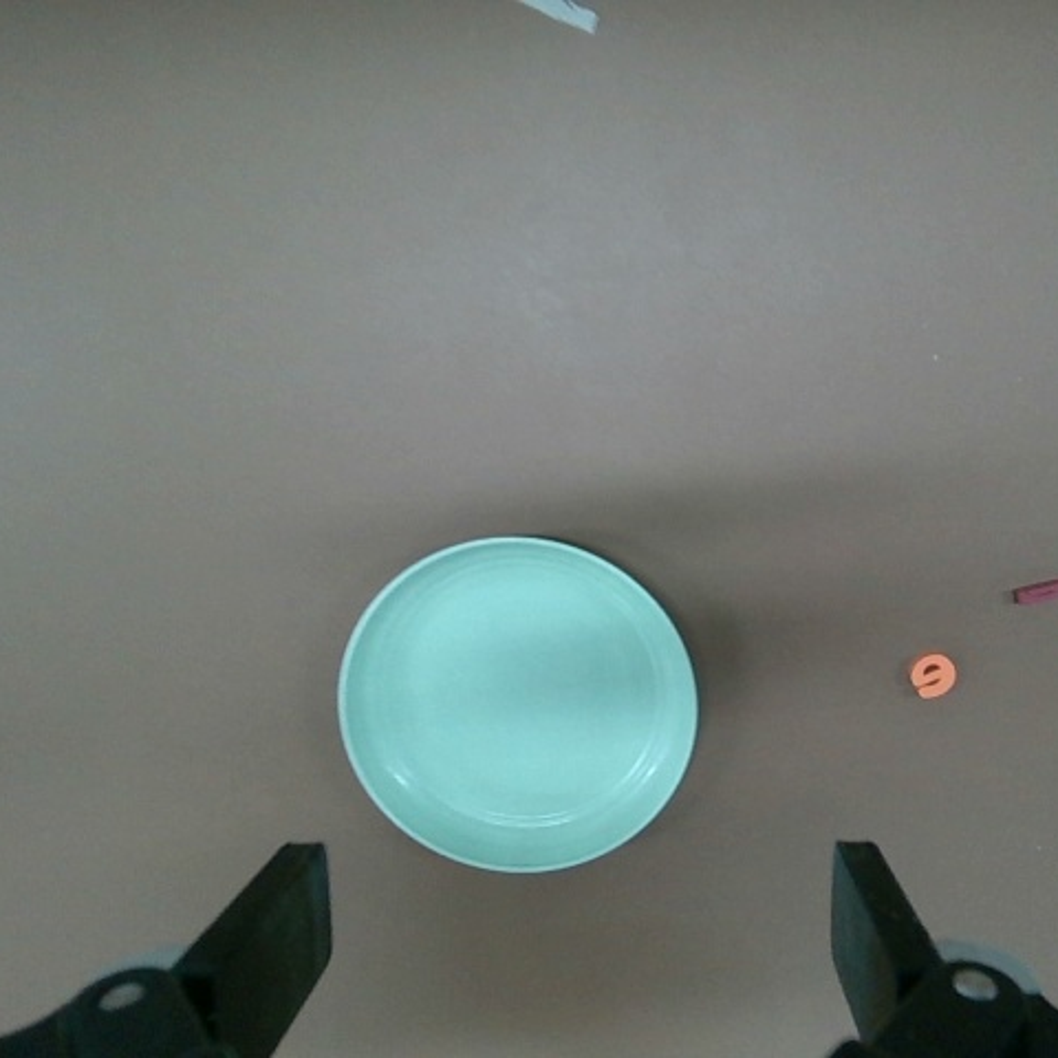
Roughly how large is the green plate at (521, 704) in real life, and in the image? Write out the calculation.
Real span ≈ 19.6 cm
Opposite edges: (340, 705), (695, 705)
Apparent span = 695 - 340 = 355 px
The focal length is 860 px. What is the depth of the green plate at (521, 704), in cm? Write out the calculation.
Distance = focal length · real span / apparent span = 860 · 19.6 / 355 = 47.5 cm
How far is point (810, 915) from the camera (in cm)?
52.6
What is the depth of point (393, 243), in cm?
44.7
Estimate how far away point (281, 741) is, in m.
0.50
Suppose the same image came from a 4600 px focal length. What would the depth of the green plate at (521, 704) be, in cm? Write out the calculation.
Distance = focal length · real span / apparent span = 4600 · 19.6 / 355 = 254.0 cm
